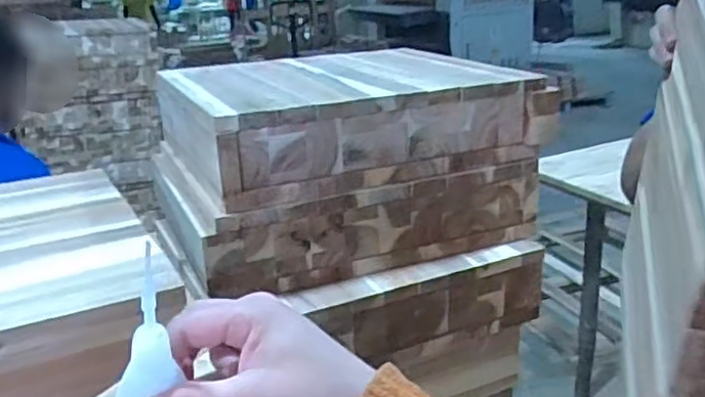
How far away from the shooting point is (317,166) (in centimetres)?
69.2

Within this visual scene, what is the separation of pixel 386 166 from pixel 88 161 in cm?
162.8

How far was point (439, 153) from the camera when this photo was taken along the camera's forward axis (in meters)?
0.743

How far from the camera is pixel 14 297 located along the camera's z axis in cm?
50.5

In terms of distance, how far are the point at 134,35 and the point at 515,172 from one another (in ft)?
5.051

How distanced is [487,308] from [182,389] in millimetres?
547

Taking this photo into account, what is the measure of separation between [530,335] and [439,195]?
2.021 metres

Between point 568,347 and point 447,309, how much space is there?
1899 mm

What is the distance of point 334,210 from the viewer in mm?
704

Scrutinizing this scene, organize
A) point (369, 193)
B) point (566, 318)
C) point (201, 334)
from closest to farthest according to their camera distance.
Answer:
point (201, 334), point (369, 193), point (566, 318)

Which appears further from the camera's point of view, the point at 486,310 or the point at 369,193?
the point at 486,310

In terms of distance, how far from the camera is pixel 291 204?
68.1cm

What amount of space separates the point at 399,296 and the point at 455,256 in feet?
0.328

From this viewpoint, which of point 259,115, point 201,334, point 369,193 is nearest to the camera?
point 201,334

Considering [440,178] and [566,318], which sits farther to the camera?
[566,318]

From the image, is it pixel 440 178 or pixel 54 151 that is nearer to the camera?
pixel 440 178

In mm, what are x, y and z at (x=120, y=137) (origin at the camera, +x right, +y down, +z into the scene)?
(-735, -193, 2088)

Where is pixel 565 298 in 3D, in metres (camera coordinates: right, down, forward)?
(0.866, 0.407, 2.684)

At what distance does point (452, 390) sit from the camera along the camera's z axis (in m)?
0.809

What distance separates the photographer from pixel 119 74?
1.995 m

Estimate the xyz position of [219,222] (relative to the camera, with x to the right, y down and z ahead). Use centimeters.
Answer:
(-13.2, 2.4, 65.5)

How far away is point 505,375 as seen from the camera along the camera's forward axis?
2.740ft

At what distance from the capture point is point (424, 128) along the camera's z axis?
0.725 m
